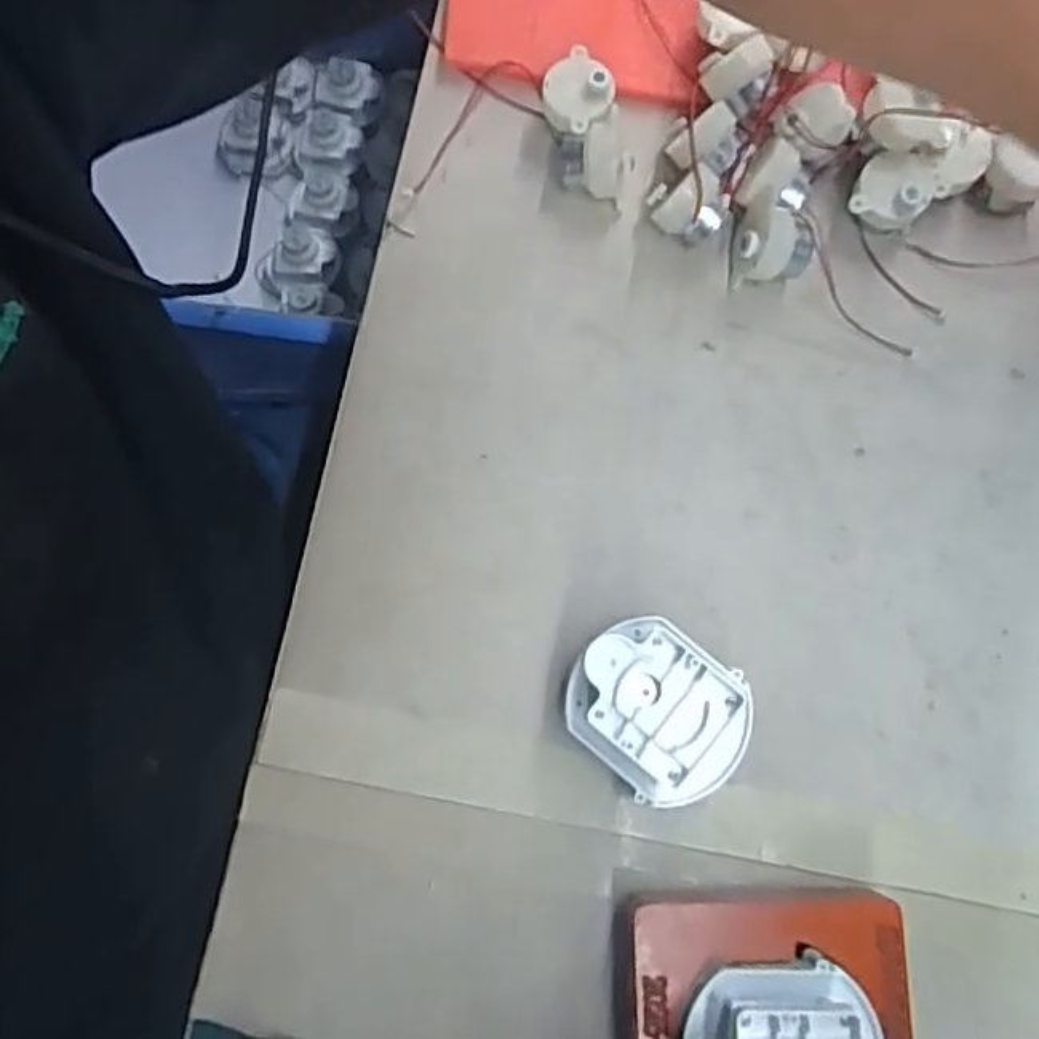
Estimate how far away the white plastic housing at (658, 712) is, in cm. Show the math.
Opposite edges: (593, 638), (730, 778)
Real size ≈ 7.6 cm
Size in the image = √((730 − 593)² + (778 − 638)²) = 196 px
Focal length ≈ 910 px
Depth = focal length × real size ÷ size in the image = 910 × 7.6 ÷ 196 = 35.3 cm
